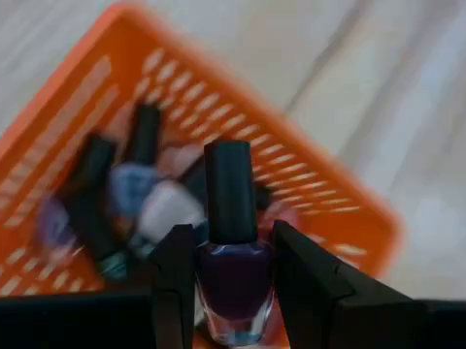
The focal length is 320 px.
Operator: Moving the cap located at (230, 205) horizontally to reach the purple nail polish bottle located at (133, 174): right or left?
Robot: left
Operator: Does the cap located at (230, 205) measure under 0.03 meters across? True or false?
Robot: true
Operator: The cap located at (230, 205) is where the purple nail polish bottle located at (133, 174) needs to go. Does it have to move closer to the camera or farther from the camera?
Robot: closer
